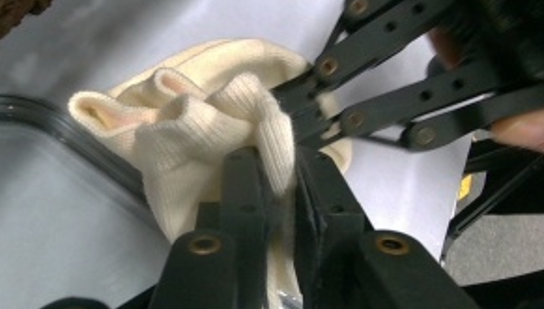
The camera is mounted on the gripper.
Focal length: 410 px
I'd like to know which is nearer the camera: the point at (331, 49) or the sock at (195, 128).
The sock at (195, 128)
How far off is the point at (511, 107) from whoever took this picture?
12.9 centimetres
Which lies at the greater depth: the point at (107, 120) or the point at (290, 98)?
The point at (290, 98)
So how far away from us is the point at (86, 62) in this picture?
14.1 centimetres
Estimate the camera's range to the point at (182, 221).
9.9 centimetres
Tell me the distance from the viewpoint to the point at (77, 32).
14.1 centimetres
